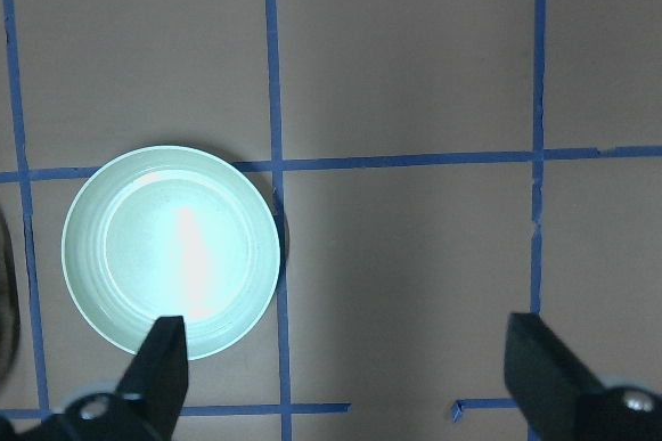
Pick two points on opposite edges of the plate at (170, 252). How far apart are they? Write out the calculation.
True size ≈ 20.0 cm
Opposite edges: (61, 239), (280, 263)
Size in pixels = √((280 − 61)² + (263 − 239)²) = 220 px
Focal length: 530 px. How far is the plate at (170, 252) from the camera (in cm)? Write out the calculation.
Distance = focal length × true size ÷ size in pixels = 530 × 20.0 ÷ 220 = 48.2 cm
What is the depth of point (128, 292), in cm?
50.3
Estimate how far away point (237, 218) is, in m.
0.49
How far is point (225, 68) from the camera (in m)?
0.48
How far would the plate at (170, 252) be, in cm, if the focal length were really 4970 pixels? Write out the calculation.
Distance = focal length × true size ÷ size in pixels = 4970 × 20.0 ÷ 220 = 451.8 cm
